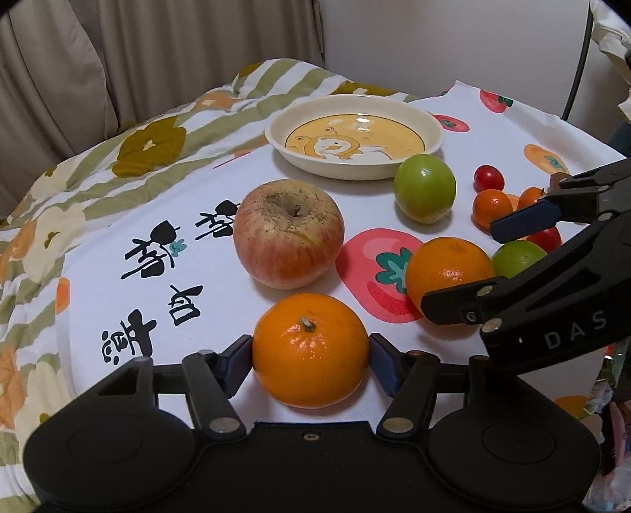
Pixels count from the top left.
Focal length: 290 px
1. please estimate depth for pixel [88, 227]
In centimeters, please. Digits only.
56.0
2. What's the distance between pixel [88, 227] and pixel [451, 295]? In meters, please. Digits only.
0.756
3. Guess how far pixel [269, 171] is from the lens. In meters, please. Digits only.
0.299
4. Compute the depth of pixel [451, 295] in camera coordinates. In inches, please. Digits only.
5.0
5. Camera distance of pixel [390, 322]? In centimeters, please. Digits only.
18.2
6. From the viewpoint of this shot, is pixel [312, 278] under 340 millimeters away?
Yes
